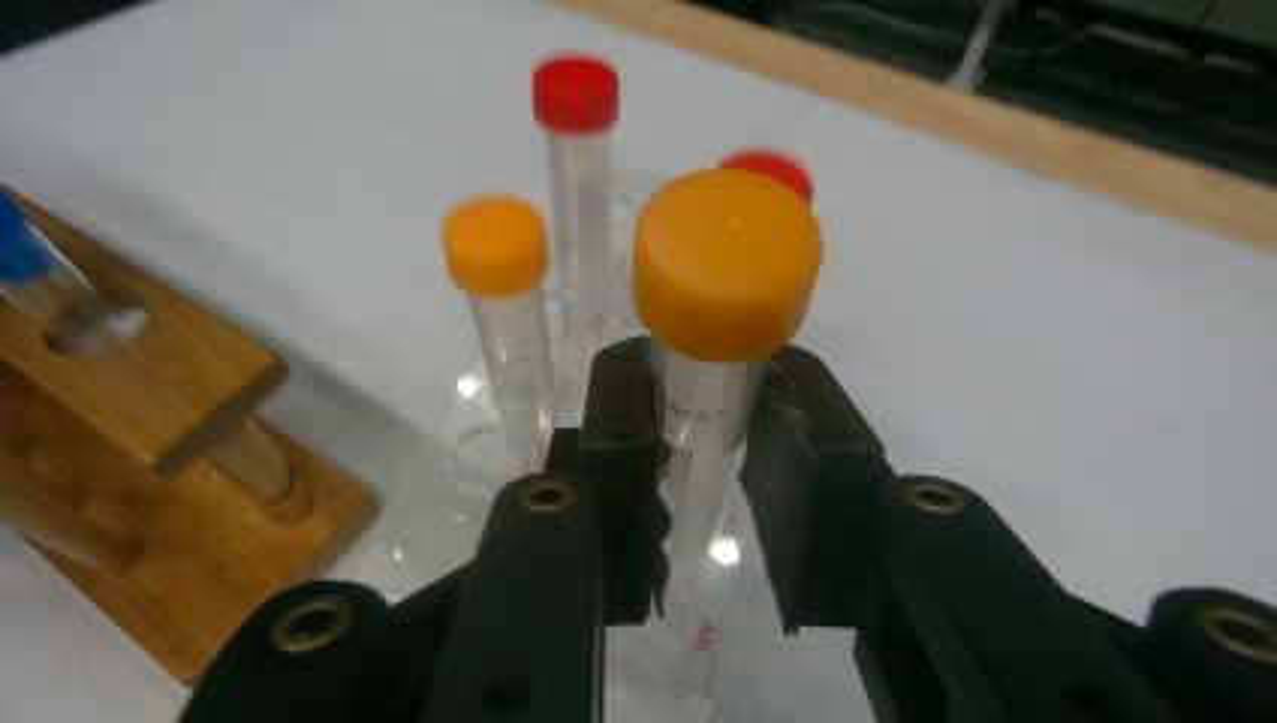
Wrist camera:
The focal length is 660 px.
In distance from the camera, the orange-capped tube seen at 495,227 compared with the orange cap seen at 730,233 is farther.
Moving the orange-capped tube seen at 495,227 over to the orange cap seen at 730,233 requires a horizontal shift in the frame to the right.
